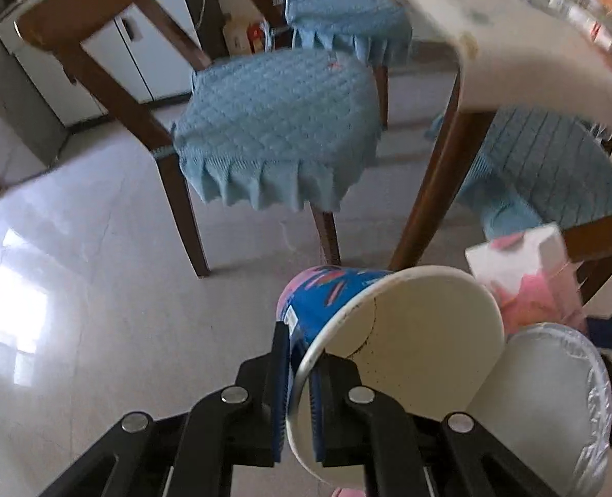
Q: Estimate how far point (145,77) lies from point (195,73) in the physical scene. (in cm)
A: Roughly 69.8 centimeters
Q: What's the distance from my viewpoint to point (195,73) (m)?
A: Roughly 0.680 meters
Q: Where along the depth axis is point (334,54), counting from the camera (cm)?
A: Roughly 63.6 centimeters
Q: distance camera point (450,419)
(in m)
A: Roughly 0.064 meters
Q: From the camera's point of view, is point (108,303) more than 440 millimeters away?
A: Yes
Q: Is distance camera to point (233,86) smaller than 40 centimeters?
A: No
